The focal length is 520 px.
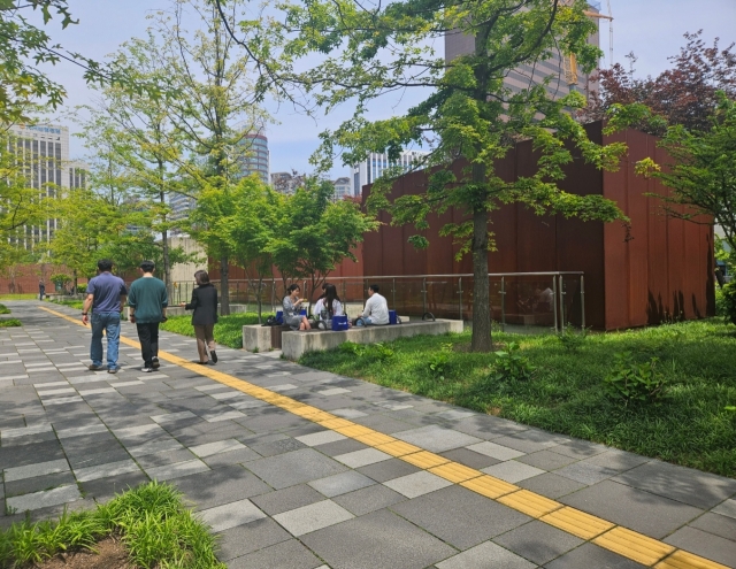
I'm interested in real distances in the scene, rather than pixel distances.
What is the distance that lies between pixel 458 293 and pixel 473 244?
4673 mm

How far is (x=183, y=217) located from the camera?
64.3 feet

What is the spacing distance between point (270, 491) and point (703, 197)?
32.6ft

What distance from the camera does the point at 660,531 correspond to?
10.2 ft

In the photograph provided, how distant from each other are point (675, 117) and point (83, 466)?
2541cm

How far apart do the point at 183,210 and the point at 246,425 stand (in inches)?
651

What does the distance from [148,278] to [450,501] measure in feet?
23.7

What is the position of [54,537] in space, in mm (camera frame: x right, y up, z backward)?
(-1676, -1353, -2756)

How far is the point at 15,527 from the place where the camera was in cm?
290

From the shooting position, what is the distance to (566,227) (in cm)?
1253

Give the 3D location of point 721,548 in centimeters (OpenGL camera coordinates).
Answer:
(198, -148, -289)

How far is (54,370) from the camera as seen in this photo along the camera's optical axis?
30.1 ft

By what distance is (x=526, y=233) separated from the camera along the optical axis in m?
13.5

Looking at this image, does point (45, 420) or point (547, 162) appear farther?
point (547, 162)

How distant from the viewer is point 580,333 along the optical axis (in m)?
10.3

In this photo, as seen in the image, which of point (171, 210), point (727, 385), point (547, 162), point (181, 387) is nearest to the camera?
point (727, 385)

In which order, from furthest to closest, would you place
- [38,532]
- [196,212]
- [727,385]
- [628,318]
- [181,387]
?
1. [196,212]
2. [628,318]
3. [181,387]
4. [727,385]
5. [38,532]

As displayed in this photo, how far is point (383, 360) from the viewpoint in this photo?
8.60 m

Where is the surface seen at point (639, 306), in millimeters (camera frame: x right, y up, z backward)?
(6714, -539, -12719)

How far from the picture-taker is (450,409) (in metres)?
6.10

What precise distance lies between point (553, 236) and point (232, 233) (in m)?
8.36

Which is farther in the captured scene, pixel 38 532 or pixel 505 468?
pixel 505 468

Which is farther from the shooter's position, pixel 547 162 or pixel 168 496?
pixel 547 162
